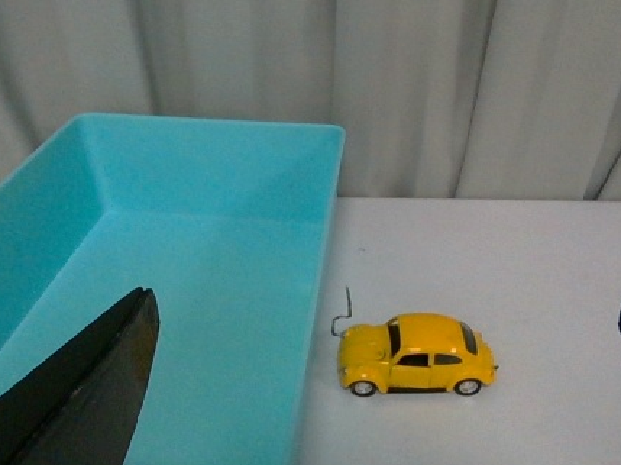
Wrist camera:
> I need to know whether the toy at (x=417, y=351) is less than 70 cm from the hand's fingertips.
yes
